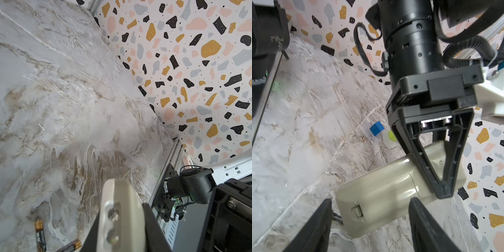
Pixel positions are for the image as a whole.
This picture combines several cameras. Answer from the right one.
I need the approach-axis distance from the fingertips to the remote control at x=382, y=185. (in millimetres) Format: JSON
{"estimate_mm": 35}
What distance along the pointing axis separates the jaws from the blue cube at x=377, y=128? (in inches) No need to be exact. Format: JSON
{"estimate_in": 13}
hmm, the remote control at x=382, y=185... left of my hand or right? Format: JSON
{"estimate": "right"}
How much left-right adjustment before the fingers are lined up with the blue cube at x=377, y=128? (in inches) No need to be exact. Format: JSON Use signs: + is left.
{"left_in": -1}
